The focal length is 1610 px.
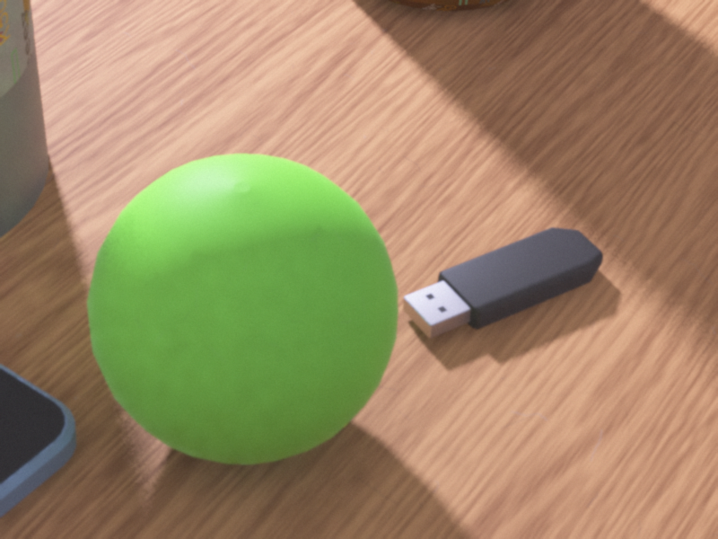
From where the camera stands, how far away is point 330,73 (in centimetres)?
47.4

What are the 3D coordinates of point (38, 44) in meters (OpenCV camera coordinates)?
(-0.096, -0.067, 0.480)

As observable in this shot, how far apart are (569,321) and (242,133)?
11.2 cm

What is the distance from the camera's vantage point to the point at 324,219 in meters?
0.33

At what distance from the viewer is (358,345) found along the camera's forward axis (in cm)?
32.6

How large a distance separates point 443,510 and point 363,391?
0.118 ft

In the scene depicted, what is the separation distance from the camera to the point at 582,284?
40.4 cm

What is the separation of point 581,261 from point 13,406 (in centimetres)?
14.3

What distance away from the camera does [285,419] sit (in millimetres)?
324

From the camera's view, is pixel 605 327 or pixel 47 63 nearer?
pixel 605 327

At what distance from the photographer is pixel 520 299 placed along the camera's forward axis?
393 millimetres

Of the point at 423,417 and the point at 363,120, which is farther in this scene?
the point at 363,120

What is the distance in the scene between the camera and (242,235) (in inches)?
12.48

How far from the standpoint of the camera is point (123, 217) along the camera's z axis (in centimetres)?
33.5

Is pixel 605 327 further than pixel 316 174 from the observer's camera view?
Yes

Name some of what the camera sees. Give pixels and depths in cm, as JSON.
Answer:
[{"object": "ball", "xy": [243, 309], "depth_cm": 31.3}]

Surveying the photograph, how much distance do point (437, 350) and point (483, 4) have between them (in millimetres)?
150

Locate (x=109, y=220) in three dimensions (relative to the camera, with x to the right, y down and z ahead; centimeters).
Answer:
(-6.5, -1.3, 41.9)
